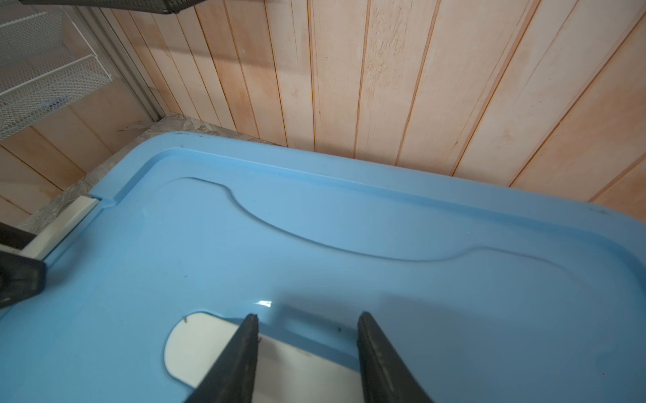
how much to move the arm left or right and up or down so it lines up with the blue lid Answer: right 8.8 cm, then up 1.0 cm
Along the gripper's pointing direction, would the blue lid lie beyond a 3 cm advance? Answer: nope
